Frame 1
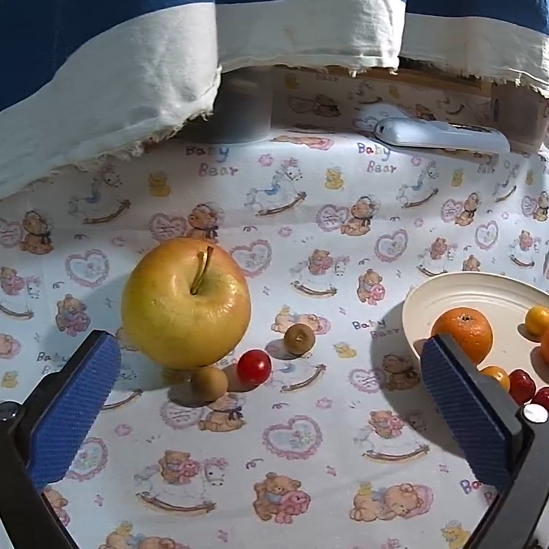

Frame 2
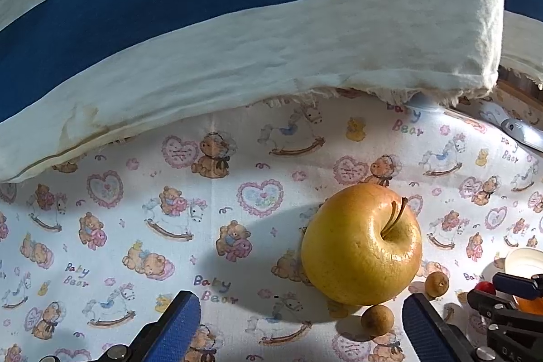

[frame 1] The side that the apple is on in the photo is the left.
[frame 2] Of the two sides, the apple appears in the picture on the right.
